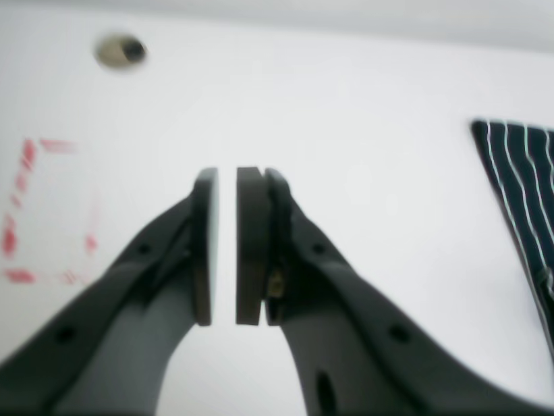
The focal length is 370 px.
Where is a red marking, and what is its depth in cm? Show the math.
Location: (54, 144)
Endpoints: (41, 145), (76, 147)
Size in pixels = √((76 − 41)² + (147 − 145)²) = 35 px
True size ≈ 3.7 cm
Distance = focal length × true size / size in pixels = 370 × 3.7 / 35 = 39.1 cm
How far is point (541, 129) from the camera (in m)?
0.49
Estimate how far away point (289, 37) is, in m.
0.51
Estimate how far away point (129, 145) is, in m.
0.41
